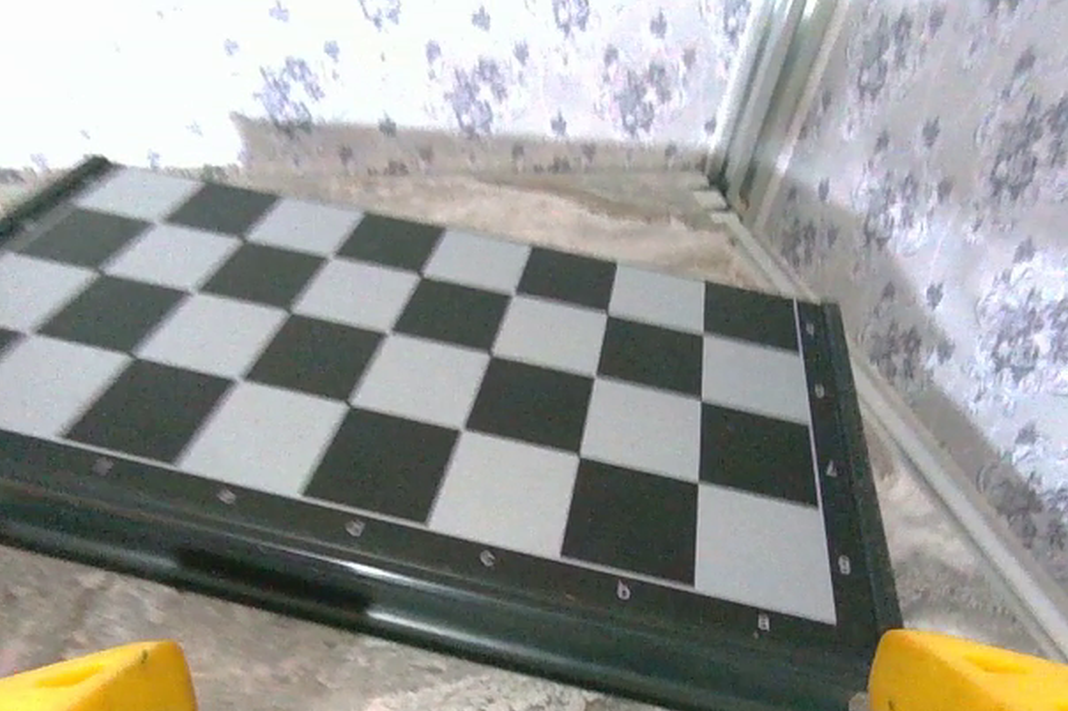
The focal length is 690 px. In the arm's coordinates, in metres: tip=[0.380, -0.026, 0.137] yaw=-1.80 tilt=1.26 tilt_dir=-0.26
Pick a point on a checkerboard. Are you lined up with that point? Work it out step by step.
Checkerboard: at (501, 398)
Where the gripper would land if lowered vertically: below the picture
Offset right in the picture ~ -0.003 m
Offset up in the picture ~ 0.137 m
Picture right, in the arm's axes = (cos(yaw), sin(yaw)) = (cos(-1.80), sin(-1.80)) = (-0.227, -0.974)
Picture up, in the arm's axes = (-sin(yaw), cos(yaw)) = (0.974, -0.227)
Move = offset right * picture right + offset up * picture up = -0.003 * (-0.227, -0.974) + 0.137 * (0.974, -0.227) = (0.134, -0.028) m
Goal = tip + move = (0.380, -0.026) + (0.134, -0.028) = (0.514, -0.054) m
Distance to move = sqrt(0.134**2 + (-0.028)**2) = 0.137 m
Lined up (within 0.02 m)? 0.137 >= 0.02, so no
